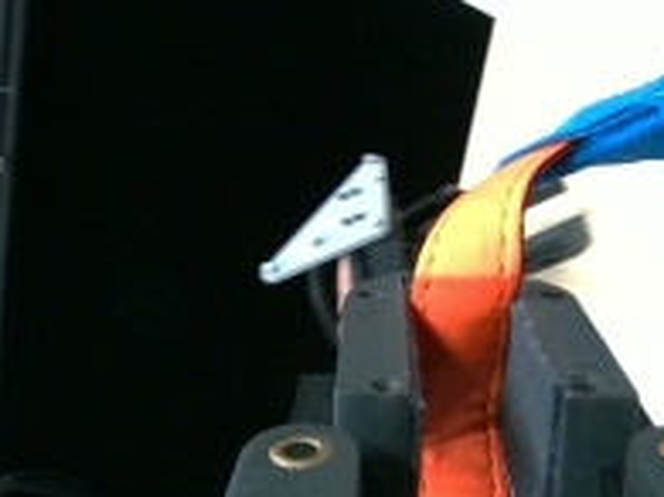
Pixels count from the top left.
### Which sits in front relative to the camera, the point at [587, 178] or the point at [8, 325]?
point at [587, 178]

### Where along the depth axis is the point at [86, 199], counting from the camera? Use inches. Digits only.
45.8

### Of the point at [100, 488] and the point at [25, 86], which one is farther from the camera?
point at [100, 488]

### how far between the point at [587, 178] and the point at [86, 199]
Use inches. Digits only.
35.1

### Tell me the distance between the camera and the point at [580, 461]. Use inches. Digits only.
3.0

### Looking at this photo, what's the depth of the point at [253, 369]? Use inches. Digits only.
51.8

